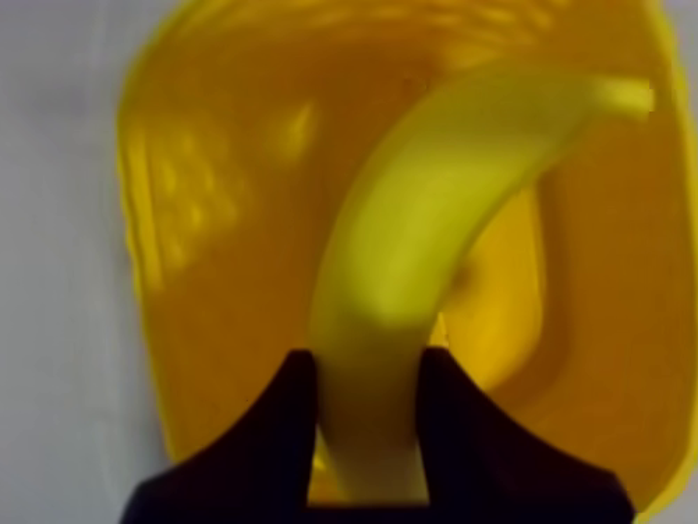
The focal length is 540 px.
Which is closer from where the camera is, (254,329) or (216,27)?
(216,27)

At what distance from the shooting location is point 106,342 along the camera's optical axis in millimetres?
308

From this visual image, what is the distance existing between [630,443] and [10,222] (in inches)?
14.92

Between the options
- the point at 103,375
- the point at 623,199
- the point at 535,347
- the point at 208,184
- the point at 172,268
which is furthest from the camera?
the point at 103,375

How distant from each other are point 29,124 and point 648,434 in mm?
382

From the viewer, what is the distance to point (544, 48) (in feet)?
0.657

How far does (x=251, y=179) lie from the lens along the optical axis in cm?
23.9

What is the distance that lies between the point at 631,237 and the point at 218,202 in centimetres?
16.6

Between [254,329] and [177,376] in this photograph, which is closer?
[177,376]

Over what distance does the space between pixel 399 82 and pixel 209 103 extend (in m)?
0.089

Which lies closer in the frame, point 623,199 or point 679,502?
point 623,199

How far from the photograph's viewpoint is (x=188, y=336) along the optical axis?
200 millimetres

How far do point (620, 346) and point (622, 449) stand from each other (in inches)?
1.60

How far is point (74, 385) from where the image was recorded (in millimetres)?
318

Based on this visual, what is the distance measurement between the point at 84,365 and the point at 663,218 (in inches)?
12.88

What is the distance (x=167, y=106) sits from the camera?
0.194 meters

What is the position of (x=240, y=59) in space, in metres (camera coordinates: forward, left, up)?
(0.205, 0.044, 0.082)

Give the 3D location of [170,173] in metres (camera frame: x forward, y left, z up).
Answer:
(0.200, 0.069, 0.034)

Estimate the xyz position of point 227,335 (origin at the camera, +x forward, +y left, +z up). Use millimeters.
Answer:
(220, 51, -30)

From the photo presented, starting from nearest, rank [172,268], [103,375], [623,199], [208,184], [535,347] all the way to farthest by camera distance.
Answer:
[623,199], [172,268], [208,184], [535,347], [103,375]

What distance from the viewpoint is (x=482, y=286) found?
9.65 inches

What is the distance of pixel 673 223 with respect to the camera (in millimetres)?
150

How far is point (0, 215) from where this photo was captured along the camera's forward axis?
0.320m
